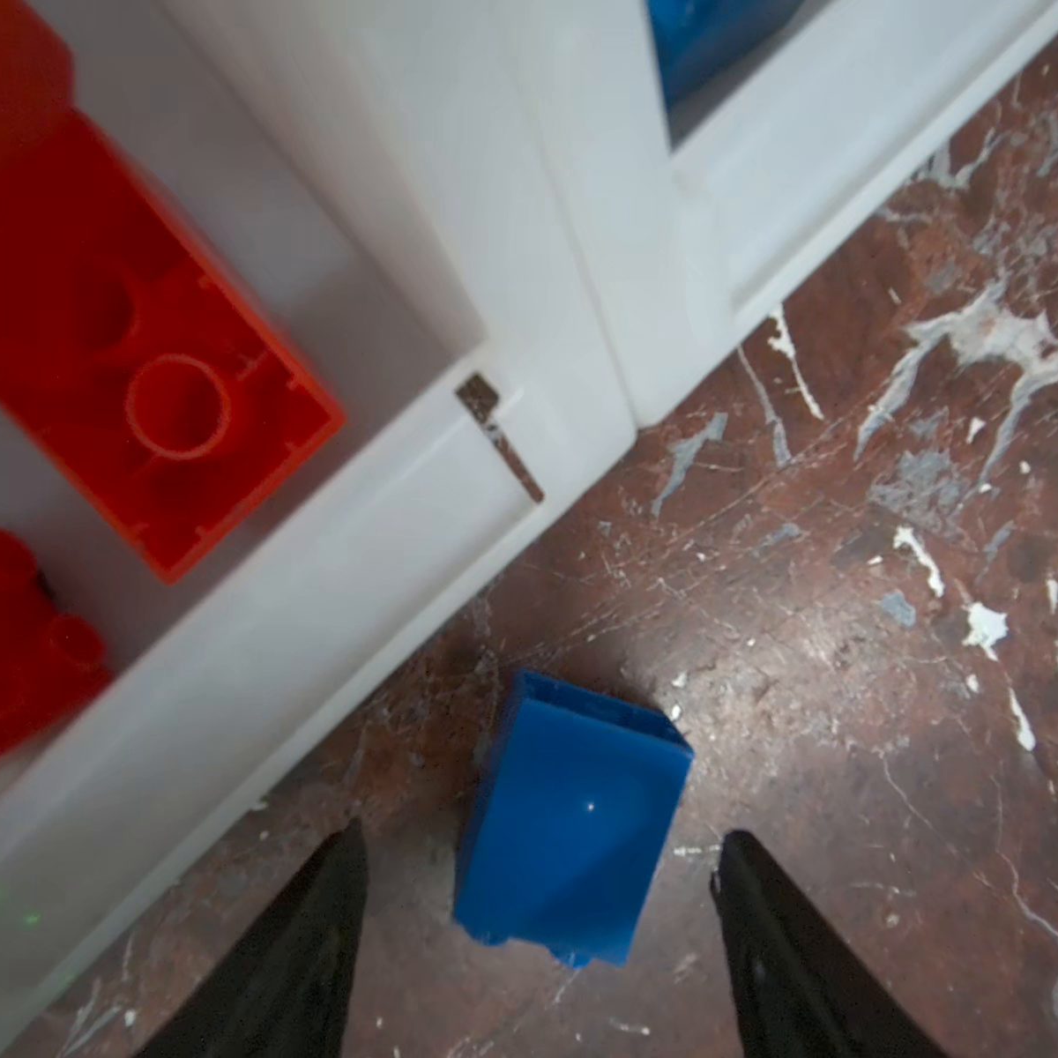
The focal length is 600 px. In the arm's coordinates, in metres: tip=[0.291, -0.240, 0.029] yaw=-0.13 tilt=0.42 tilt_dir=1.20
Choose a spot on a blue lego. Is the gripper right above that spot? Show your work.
Blue lego: at (588, 762)
Spot straight below the gripper: (533, 844)
Error right in the image ≈ 0.009 m
Error up in the image ≈ 0.013 m
Image right, in the arm's axes = (cos(yaw), sin(yaw)) = (cos(-0.13), sin(-0.13)) = (0.992, -0.130)
Image up, in the arm's axes = (-sin(yaw), cos(yaw)) = (0.130, 0.992)
Move = error right · image right + error up · image up = 0.009 · (0.992, -0.130) + 0.013 · (0.130, 0.992) = (0.011, 0.012) m
New position = tip + move = (0.291, -0.240) + (0.011, 0.012) = (0.302, -0.228) m
Distance to move = √(0.011² + 0.012²) = 0.016 m
Lined up (within 0.02 m)? 0.016 < 0.02, so yes
